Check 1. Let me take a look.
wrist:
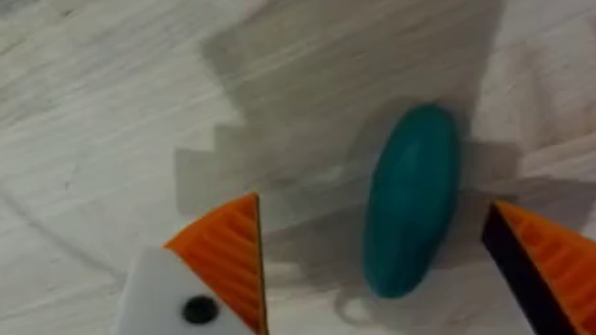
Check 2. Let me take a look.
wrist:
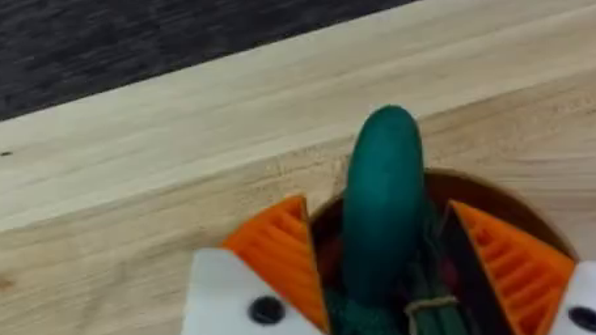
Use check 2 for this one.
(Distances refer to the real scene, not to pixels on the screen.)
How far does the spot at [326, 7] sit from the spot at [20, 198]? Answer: Roughly 44.9 inches in a straight line.
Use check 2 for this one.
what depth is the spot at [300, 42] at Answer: I'd estimate 14.4 inches.
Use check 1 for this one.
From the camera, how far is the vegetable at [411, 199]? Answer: About 7.2 inches from the camera.
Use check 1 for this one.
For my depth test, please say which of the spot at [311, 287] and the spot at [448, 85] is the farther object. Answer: The spot at [311, 287] is the more distant one.
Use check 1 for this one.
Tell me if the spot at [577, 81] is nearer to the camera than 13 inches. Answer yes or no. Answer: Yes.
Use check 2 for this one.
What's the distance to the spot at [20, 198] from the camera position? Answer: Depth: 13.4 inches.
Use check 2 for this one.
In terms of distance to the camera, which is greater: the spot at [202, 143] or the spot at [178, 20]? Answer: The spot at [178, 20] sits farther back.
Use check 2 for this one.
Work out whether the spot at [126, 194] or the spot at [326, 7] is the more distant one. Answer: I think the spot at [326, 7].
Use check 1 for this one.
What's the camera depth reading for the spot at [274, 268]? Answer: Approximately 9.2 inches.
